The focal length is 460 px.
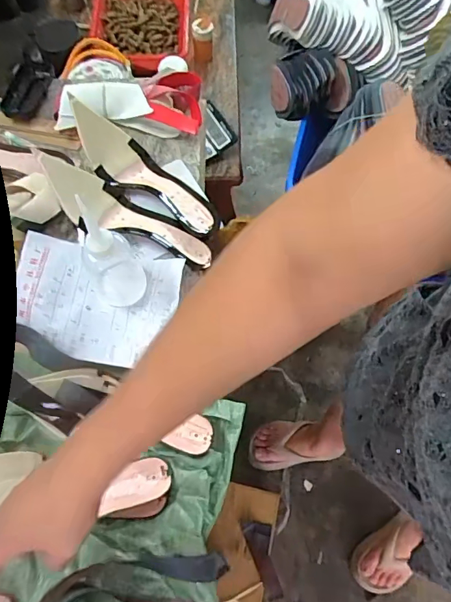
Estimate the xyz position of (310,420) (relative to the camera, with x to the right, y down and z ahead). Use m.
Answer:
(0.228, 0.322, 1.227)

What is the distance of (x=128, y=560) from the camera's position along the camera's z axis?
0.49 m

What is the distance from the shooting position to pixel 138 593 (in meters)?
0.48

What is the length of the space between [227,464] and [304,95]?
2.156 ft

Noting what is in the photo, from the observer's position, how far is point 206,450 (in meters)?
0.55

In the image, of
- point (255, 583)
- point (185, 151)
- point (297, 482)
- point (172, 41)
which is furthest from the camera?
point (297, 482)

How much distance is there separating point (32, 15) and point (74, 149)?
160.3cm

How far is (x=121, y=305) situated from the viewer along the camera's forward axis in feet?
1.90

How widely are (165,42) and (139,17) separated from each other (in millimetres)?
100

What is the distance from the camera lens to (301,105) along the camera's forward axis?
33.72 inches

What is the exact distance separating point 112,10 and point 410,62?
0.75m

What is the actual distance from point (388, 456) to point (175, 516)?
0.25 metres

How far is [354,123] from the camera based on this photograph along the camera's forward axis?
727 millimetres

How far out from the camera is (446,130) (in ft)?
0.60

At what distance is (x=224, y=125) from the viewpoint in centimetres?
100.8

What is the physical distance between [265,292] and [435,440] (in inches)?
5.90

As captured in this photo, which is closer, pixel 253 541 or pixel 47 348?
pixel 47 348

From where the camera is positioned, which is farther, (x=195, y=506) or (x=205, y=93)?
(x=205, y=93)

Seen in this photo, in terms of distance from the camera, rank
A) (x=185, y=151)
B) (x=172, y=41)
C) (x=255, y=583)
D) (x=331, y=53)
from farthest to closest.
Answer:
(x=172, y=41) > (x=331, y=53) > (x=255, y=583) > (x=185, y=151)

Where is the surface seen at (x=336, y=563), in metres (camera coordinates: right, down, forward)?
(0.274, 0.650, 1.131)

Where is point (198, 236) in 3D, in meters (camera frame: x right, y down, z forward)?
(-0.036, -0.084, 0.603)

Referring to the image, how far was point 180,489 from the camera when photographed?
53.3 centimetres

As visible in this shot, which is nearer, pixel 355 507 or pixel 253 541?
pixel 253 541
